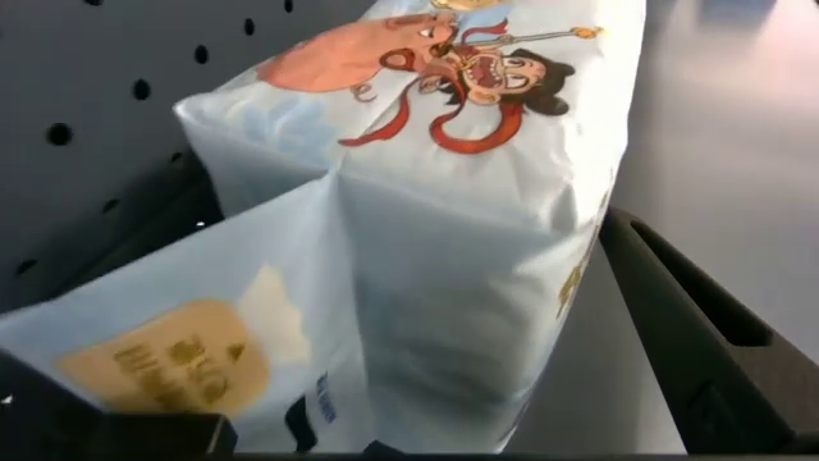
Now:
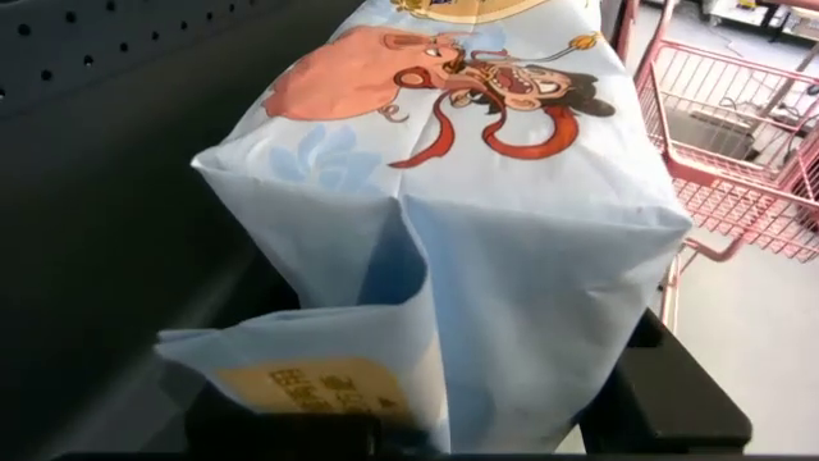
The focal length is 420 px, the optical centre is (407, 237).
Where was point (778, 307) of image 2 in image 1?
out of view
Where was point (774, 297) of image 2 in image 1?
out of view
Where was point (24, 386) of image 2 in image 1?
out of view
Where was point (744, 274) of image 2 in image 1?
out of view
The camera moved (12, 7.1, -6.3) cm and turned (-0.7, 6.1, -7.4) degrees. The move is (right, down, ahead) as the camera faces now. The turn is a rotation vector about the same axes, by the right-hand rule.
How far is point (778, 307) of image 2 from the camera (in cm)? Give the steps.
Same point in image 1: out of view, so can't triangulate
Estimated depth ~ 130.5 cm
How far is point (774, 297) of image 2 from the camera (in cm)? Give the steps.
Same point in image 1: out of view, so can't triangulate
Estimated depth ~ 133.4 cm
